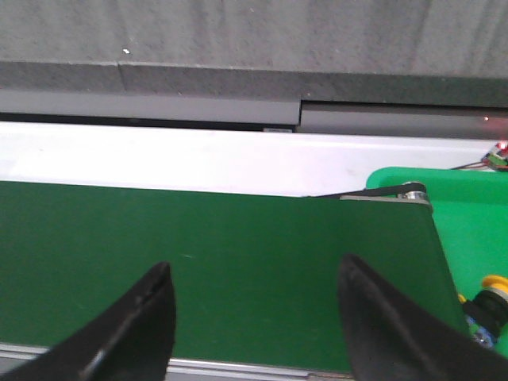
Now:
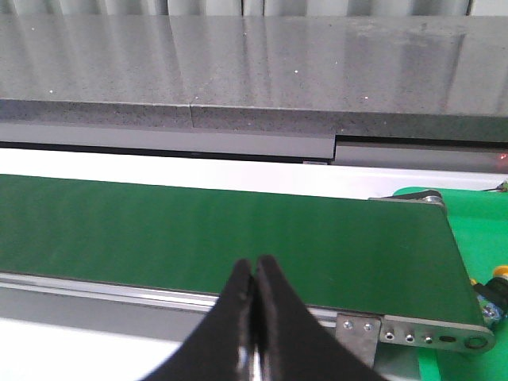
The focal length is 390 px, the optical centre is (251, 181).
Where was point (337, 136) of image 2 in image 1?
[303, 101]
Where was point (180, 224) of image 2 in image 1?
[104, 246]
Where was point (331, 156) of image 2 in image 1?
[296, 122]
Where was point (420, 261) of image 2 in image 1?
[404, 290]
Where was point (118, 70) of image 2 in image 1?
[26, 9]
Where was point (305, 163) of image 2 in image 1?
[266, 130]
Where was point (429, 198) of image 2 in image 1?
[412, 195]
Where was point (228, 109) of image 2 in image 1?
[167, 68]
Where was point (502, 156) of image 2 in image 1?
[486, 118]
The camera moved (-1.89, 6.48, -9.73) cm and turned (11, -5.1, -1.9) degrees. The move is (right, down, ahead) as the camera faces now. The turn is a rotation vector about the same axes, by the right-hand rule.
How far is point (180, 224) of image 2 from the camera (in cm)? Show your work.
In image 1: (104, 246)
Lens distortion: small
Corrected for the turn = (104, 246) rotated by (-11, 5.1, 1.9) degrees = (133, 319)
Parallax in y = 319 - 224 = 95 px
Pixels from centre = 319 - 181 = 138 px
Depth = (focal length * move down - pixels from centre * move ahead) / parallax = (390 * 6.48 - 138 * (-9.73)) / 95 = (2527.2 - (-1342.74)) / 95 = 3869.94 / 95 = 40.7 cm
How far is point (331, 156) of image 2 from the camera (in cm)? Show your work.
In image 1: (296, 122)
Lens distortion: small
Corrected for the turn = (296, 122) rotated by (-11, 5.1, 1.9) degrees = (332, 199)
Parallax in y = 199 - 156 = 43 px
Pixels from centre = 199 - 181 = 18 px
Depth = (focal length * move down - pixels from centre * move ahead) / parallax = (390 * 6.48 - 18 * (-9.73)) / 43 = (2527.2 - (-175.14)) / 43 = 2702.34 / 43 = 62.8 cm
